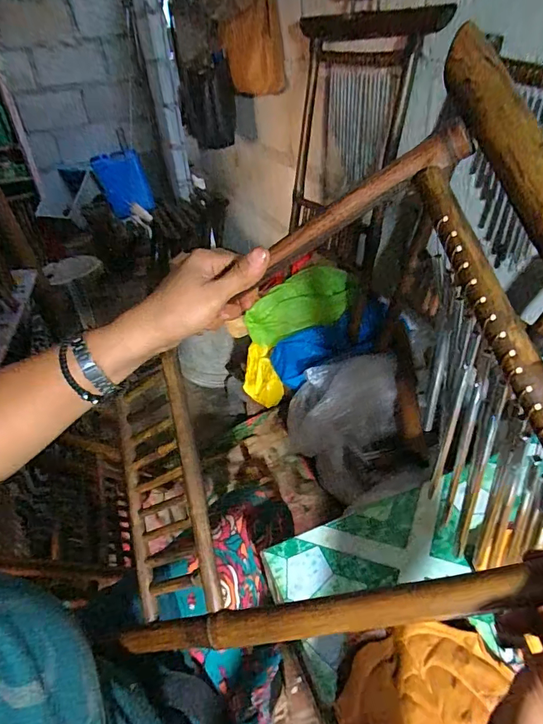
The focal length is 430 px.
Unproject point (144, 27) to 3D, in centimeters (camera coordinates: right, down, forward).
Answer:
(-56.1, -145.7, 192.1)

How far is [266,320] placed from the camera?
919 mm

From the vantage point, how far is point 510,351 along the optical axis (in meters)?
0.240

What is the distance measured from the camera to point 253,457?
111.9 cm

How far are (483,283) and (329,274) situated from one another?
69.6 centimetres

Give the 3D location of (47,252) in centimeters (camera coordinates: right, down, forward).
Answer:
(-128.5, -62.0, 244.8)

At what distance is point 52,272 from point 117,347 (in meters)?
2.004

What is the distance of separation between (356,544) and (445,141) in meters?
0.357

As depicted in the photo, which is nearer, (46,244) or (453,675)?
(453,675)

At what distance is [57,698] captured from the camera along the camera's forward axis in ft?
0.665

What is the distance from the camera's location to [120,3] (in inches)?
75.12

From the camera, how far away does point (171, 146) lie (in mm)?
2286

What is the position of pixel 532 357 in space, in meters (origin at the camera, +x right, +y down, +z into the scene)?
(0.141, -0.002, 0.236)

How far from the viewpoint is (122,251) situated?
2375 millimetres

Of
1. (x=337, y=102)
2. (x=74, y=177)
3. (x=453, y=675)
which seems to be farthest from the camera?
(x=74, y=177)

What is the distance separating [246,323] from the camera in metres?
0.929

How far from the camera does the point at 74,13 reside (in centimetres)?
214.7

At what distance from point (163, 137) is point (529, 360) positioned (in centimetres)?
256.6

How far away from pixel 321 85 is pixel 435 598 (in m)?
0.922

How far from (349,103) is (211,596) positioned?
0.859 m

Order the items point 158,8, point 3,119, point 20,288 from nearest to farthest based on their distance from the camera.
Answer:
point 20,288 → point 158,8 → point 3,119

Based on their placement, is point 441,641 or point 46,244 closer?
point 441,641

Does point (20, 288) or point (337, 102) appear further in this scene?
point (20, 288)
